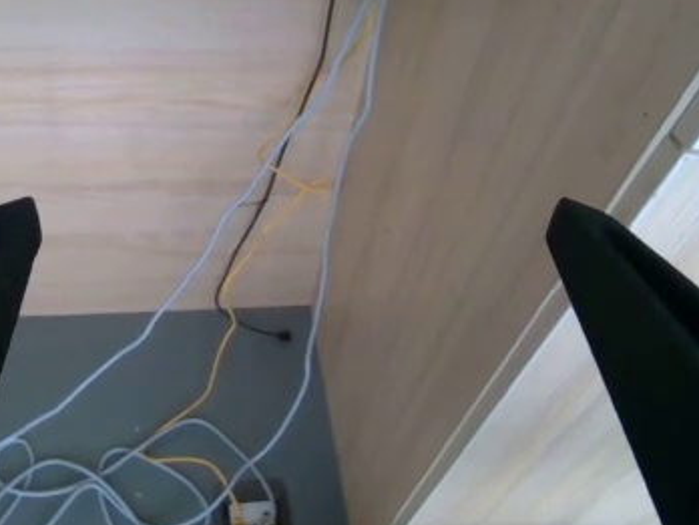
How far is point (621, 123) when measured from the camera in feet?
1.382

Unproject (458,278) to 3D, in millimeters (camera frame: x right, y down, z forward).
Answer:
(96, 15, 634)

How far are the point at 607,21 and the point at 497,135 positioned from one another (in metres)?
0.142

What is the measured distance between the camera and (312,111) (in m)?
0.876

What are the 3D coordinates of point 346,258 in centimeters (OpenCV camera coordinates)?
(-0.6, -0.4, 96.9)

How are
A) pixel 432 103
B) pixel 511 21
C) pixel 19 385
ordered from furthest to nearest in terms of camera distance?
pixel 19 385 → pixel 432 103 → pixel 511 21

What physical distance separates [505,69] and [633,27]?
0.466 ft

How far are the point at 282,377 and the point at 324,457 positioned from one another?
0.460 feet

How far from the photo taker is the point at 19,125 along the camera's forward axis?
80.8 centimetres

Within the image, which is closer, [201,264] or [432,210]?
[432,210]

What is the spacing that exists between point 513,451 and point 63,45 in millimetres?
637

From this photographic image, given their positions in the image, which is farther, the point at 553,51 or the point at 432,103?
the point at 432,103

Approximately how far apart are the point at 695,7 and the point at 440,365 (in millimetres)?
389

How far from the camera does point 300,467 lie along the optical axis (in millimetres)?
1025

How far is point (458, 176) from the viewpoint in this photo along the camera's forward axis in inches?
24.73

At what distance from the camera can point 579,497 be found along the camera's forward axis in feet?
2.491

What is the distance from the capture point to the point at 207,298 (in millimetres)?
1127

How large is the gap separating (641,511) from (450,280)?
38.4 centimetres

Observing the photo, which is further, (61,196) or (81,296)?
(81,296)

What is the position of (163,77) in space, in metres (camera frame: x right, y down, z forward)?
(-0.224, -0.223, 0.801)

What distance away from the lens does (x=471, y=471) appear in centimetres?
66.8

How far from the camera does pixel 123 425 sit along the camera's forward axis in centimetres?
100.3

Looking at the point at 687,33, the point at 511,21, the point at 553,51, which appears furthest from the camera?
the point at 511,21
